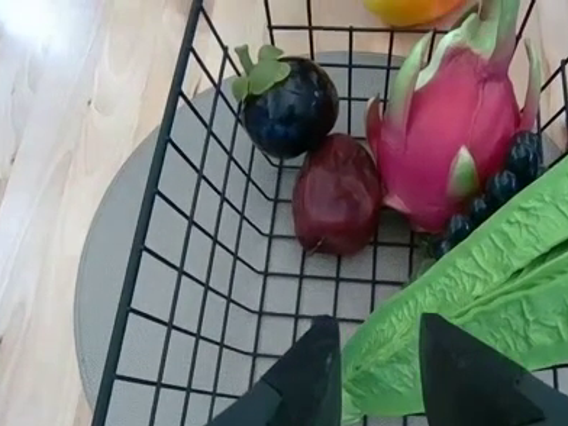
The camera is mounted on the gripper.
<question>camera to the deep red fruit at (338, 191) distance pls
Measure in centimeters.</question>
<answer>Somewhere near 29.1 centimeters.</answer>
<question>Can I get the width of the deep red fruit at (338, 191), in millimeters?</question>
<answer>Around 57 millimeters across.</answer>
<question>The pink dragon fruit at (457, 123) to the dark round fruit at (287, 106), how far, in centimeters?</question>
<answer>It's about 10.0 centimeters.</answer>
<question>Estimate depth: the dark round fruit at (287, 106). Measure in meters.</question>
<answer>It's 0.279 meters away.</answer>
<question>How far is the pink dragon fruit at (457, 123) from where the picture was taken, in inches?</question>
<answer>The pink dragon fruit at (457, 123) sits about 9.8 inches away.</answer>
